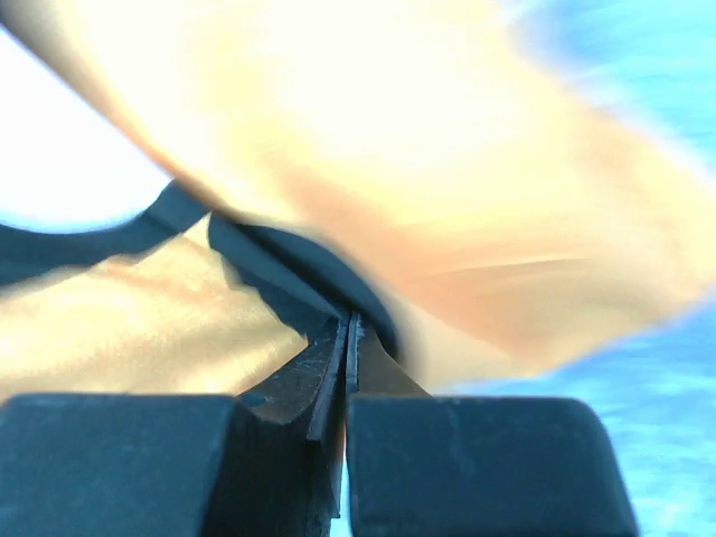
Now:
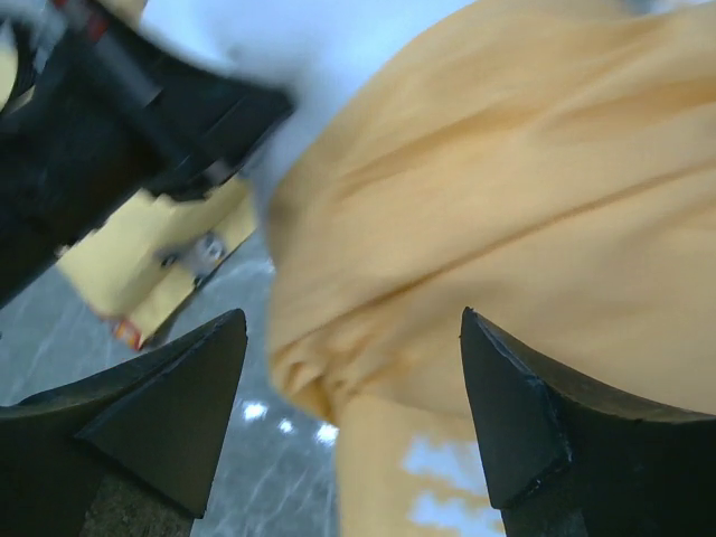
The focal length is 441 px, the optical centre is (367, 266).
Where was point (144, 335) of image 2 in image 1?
out of view
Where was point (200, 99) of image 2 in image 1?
out of view
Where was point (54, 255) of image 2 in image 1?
moved
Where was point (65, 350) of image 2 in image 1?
out of view
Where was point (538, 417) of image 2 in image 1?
on the gripper
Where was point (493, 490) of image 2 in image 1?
on the gripper
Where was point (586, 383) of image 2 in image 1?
on the gripper
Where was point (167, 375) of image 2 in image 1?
on the gripper
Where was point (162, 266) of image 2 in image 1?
out of view
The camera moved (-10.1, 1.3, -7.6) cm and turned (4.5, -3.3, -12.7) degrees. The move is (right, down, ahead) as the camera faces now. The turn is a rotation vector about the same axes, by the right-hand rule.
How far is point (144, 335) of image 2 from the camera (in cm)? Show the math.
Match in image 1: out of view, so can't triangulate
Depth by eye ≈ 46.4 cm
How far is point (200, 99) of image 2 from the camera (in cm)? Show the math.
Match in image 1: out of view, so can't triangulate
Depth by eye ≈ 22.2 cm
